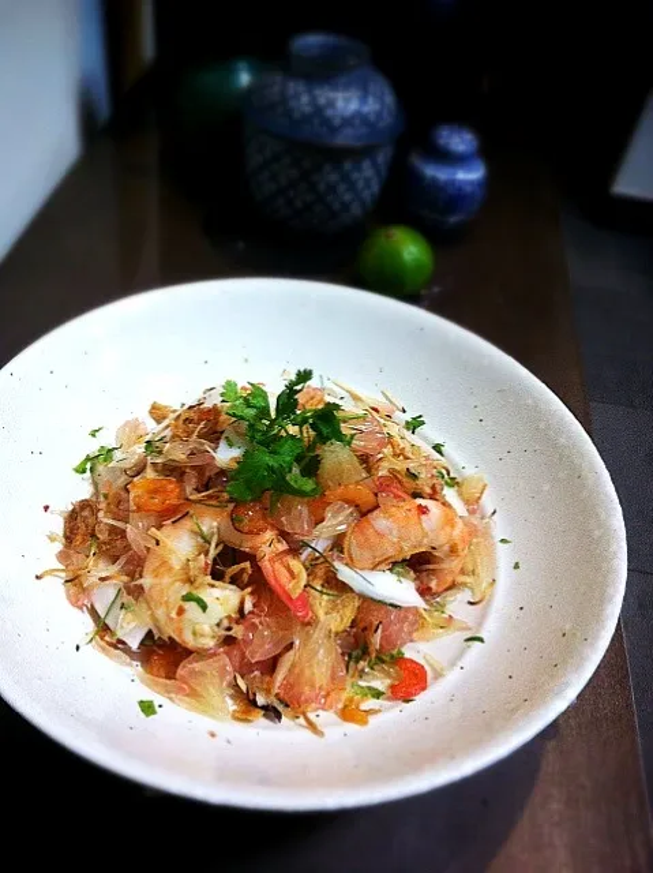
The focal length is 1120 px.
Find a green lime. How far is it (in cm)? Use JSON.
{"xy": [396, 261], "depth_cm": 69.1}
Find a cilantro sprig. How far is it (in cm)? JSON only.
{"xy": [280, 439], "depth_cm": 49.9}
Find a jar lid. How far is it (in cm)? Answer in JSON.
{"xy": [326, 96], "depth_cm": 70.8}
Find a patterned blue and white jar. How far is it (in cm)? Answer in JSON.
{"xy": [321, 135], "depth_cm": 71.0}
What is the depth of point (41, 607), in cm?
47.4
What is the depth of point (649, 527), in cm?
57.0
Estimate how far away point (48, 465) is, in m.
0.52
